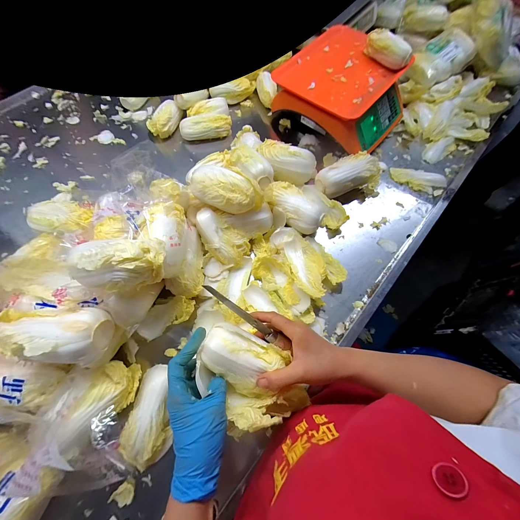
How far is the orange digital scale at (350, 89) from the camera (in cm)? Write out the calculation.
Endpoints: (285, 61), (398, 123)
Actual span ≈ 34.1 cm
Span in pixels = sqrt((398 - 285)^2 + (123 - 61)^2) = 129 px
Focal length ≈ 220 px
Depth = focal length * actual span / span in pixels = 220 * 34.1 / 129 = 58.2 cm
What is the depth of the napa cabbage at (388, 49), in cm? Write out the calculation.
Endpoints: (366, 36), (409, 60)
Actual span ≈ 11.7 cm
Span in pixels = sqrt((409 - 366)^2 + (60 - 36)^2) = 49 px
Depth = focal length * actual span / span in pixels = 220 * 11.7 / 49 = 52.5 cm
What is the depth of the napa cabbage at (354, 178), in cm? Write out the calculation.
Endpoints: (317, 188), (382, 163)
Actual span ≈ 16.2 cm
Span in pixels = sqrt((382 - 317)^2 + (188 - 163)^2) = 70 px
Depth = focal length * actual span / span in pixels = 220 * 16.2 / 70 = 50.9 cm
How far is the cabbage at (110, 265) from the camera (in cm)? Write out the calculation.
Endpoints: (67, 264), (164, 266)
Actual span ≈ 12.7 cm
Span in pixels = sqrt((164 - 67)^2 + (266 - 264)^2) = 97 px
Depth = focal length * actual span / span in pixels = 220 * 12.7 / 97 = 28.8 cm
